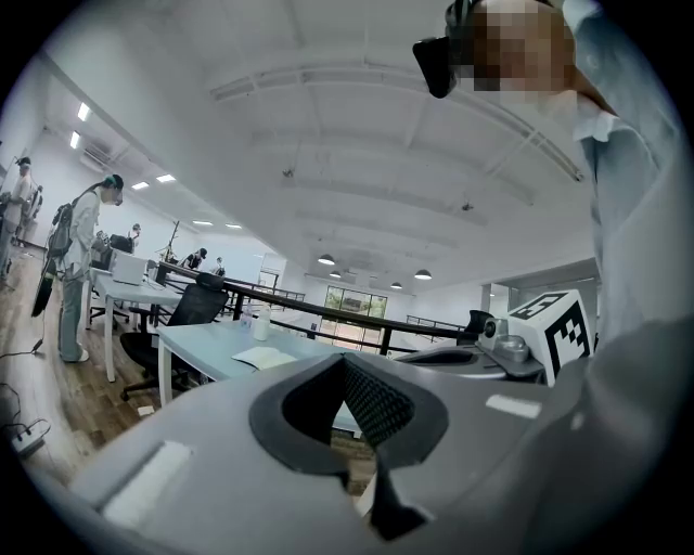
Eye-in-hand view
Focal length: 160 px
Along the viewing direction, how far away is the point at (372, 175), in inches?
125.1 in
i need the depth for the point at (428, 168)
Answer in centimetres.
253.2 cm
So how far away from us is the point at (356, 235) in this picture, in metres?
5.668 m
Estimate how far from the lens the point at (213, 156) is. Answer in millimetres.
1789 mm
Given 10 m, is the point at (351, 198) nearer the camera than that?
yes
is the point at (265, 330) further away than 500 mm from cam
yes
